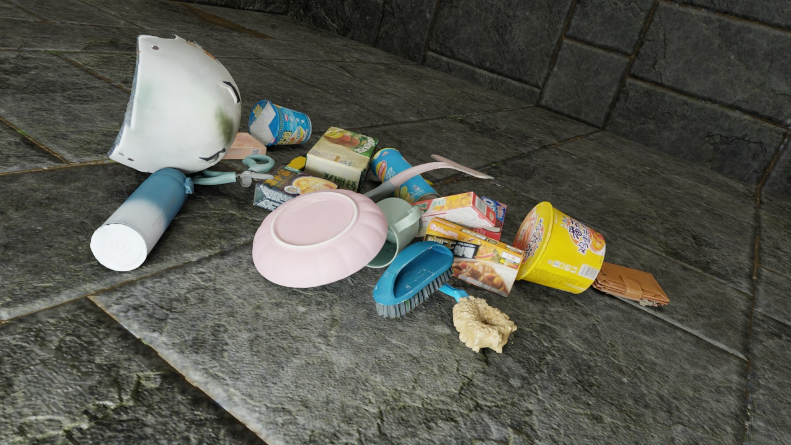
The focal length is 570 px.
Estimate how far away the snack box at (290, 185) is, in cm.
97.8
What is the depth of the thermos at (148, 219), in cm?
76.3
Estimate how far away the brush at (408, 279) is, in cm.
76.1
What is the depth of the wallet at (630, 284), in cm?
101.5
